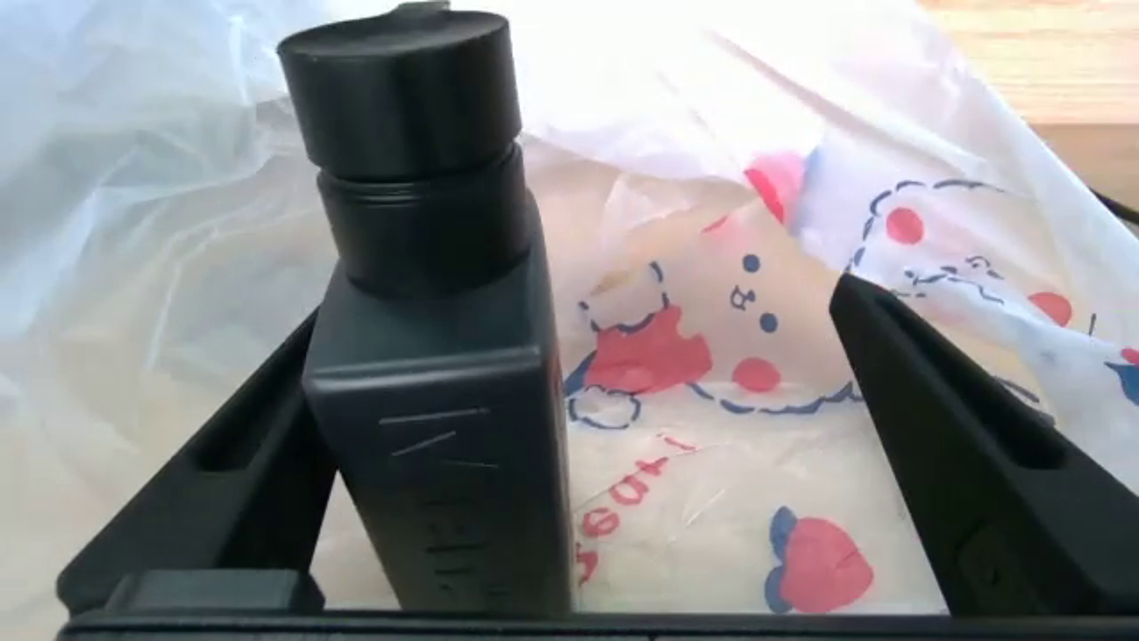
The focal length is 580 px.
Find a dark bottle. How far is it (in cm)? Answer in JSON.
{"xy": [433, 374], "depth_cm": 7.1}
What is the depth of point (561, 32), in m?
0.186
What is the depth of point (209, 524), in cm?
6.5
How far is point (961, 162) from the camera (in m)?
0.150
